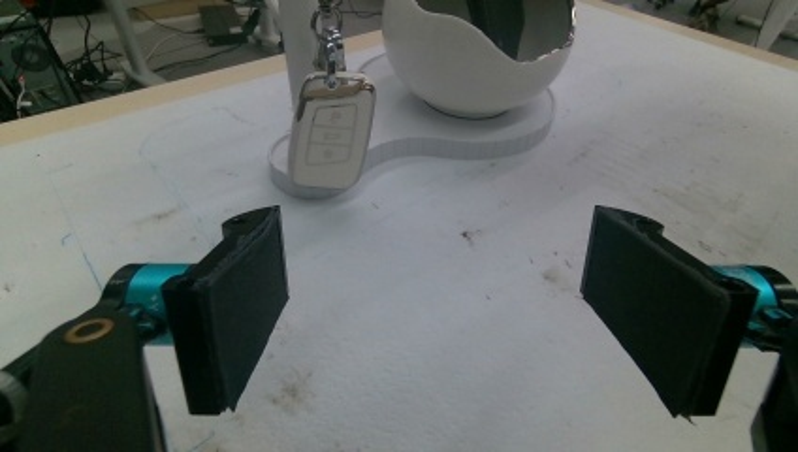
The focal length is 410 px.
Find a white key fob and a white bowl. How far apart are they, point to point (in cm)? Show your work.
White key fob: at (330, 132), depth ≈ 21.0 cm
White bowl: at (456, 70), depth ≈ 25.3 cm
Difference across the image ≈ 8.6 cm
Depth difference = 25.3 − 21.0 = 4.3 cm
Straight-line distance = √(difference across the image² + depth difference²) = √(8.6² + 4.3²) = 9.6 cm
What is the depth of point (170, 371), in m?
0.168
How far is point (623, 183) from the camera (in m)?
0.283
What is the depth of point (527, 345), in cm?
18.8
